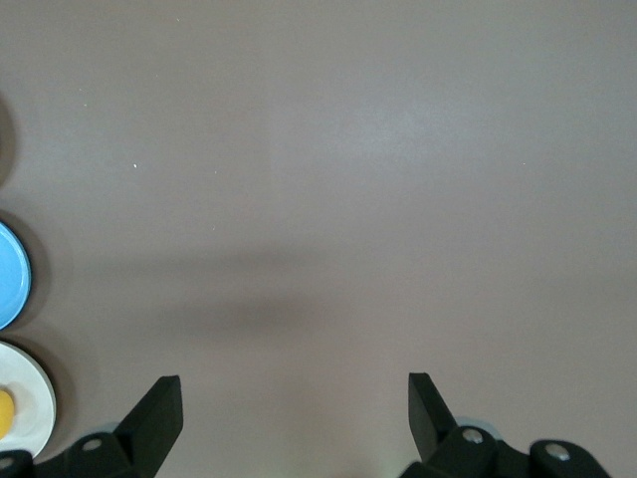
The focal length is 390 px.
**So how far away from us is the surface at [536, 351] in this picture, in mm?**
Roughly 588 millimeters

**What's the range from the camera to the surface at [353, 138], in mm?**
Roughly 547 millimeters

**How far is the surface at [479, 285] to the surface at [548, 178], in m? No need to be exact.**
Roughly 0.18 meters

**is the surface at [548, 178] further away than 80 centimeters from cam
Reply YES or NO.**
NO

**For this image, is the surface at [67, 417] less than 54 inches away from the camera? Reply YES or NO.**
YES

